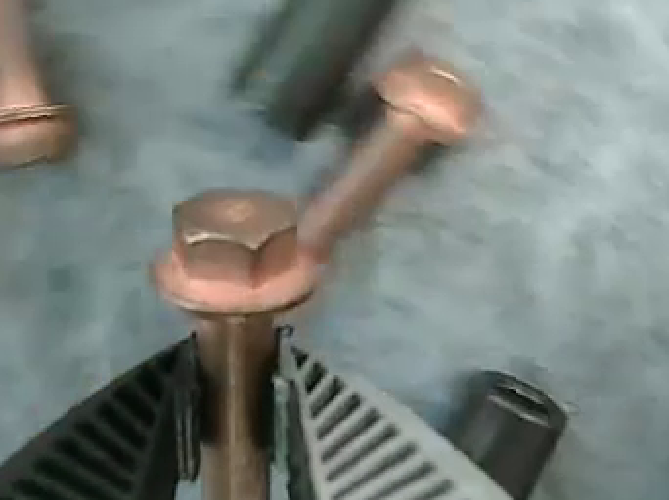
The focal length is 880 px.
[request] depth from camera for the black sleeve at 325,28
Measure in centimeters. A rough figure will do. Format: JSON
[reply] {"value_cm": 15}
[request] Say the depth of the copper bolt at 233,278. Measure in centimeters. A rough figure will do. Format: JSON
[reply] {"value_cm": 11}
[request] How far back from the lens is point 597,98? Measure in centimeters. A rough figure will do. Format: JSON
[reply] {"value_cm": 16}
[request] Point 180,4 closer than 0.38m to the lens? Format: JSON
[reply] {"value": true}
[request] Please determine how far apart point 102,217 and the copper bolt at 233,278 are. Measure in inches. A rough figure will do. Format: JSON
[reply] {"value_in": 3}
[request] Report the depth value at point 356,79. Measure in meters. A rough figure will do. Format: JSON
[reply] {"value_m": 0.16}
